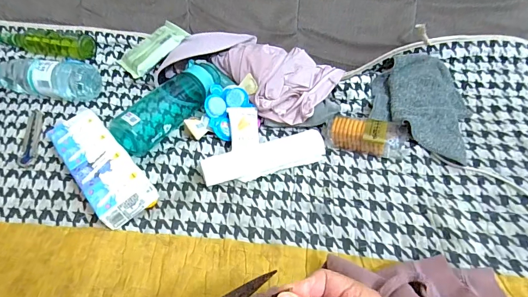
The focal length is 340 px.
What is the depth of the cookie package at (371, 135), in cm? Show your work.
Endpoints: (322, 131), (408, 140)
True span ~ 13.9 cm
Span in pixels = sqrt((408 - 322)**2 + (140 - 131)**2) = 86 px
Distance = focal length * true span / span in pixels = 340 * 13.9 / 86 = 55.0 cm
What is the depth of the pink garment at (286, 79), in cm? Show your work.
Endpoints: (211, 57), (314, 110)
True span ~ 21.3 cm
Span in pixels = sqrt((314 - 211)**2 + (110 - 57)**2) = 116 px
Distance = focal length * true span / span in pixels = 340 * 21.3 / 116 = 62.4 cm
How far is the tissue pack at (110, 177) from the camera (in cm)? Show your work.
Endpoints: (70, 118), (135, 216)
True span ~ 17.0 cm
Span in pixels = sqrt((135 - 70)**2 + (216 - 118)**2) = 118 px
Distance = focal length * true span / span in pixels = 340 * 17.0 / 118 = 49.0 cm
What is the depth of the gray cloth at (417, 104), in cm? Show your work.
Endpoints: (427, 54), (427, 150)
True span ~ 16.5 cm
Span in pixels = 150 - 54 = 96 px
Distance = focal length * true span / span in pixels = 340 * 16.5 / 96 = 58.4 cm
